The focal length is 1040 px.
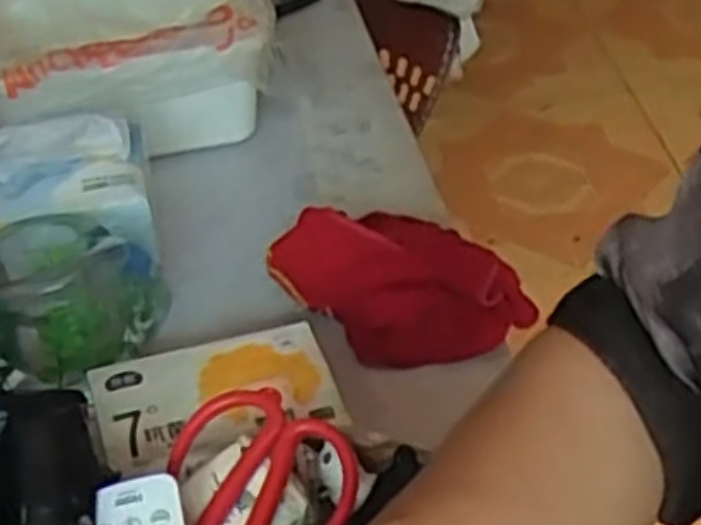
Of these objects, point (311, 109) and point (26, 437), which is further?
point (311, 109)

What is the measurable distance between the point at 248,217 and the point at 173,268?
0.253 feet

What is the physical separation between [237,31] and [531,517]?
0.536 m

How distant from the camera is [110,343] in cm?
66.7

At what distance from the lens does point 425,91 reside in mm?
1792

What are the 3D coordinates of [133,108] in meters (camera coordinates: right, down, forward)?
(-0.172, -0.122, 0.825)

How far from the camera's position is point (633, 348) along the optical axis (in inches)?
15.61

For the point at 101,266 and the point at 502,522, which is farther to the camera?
the point at 101,266

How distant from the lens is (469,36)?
2.349 meters

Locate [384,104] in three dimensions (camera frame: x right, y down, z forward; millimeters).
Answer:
(28, -141, 974)

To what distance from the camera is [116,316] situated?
0.667 meters

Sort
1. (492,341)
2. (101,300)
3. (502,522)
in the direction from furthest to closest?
(492,341) → (101,300) → (502,522)

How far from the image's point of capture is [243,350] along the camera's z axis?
65.4 centimetres

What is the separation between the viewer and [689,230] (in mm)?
375

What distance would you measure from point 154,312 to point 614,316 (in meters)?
0.424

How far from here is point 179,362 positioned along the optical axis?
648 mm

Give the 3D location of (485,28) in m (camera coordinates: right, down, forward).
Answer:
(0.295, -0.526, 2.499)

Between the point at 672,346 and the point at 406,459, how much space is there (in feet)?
0.727

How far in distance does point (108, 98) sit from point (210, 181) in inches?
4.23

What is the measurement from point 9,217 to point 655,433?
1.545 ft

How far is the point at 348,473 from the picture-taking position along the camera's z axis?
0.528m

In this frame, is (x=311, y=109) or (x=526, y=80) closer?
(x=311, y=109)

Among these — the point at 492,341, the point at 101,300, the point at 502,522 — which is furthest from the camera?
the point at 492,341
